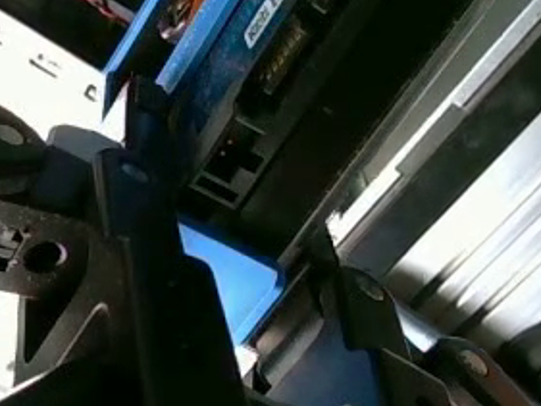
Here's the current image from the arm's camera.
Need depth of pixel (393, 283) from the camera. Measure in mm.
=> approx. 512 mm
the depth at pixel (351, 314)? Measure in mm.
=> approx. 120 mm
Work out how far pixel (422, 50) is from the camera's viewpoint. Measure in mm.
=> approx. 127 mm
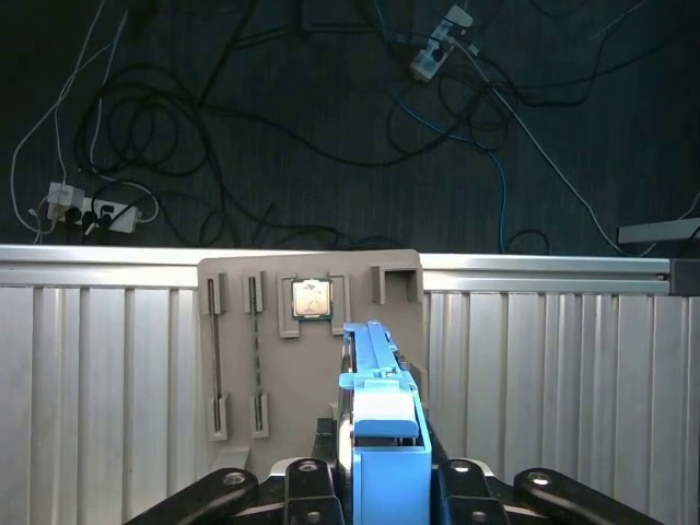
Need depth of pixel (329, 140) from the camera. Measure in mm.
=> approx. 1194 mm
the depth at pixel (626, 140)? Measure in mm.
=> approx. 1233 mm
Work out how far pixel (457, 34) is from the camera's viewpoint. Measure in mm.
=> approx. 1193 mm
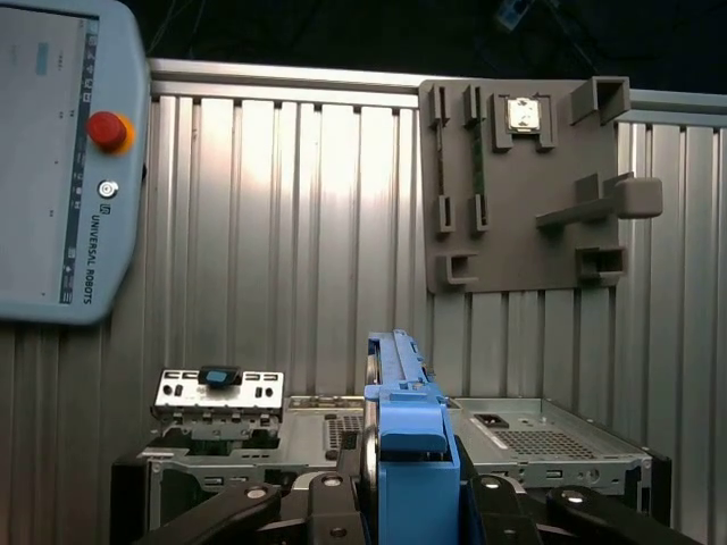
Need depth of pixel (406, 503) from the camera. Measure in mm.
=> approx. 109 mm
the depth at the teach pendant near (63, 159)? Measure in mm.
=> approx. 401 mm
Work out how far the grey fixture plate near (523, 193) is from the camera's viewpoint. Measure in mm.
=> approx. 461 mm
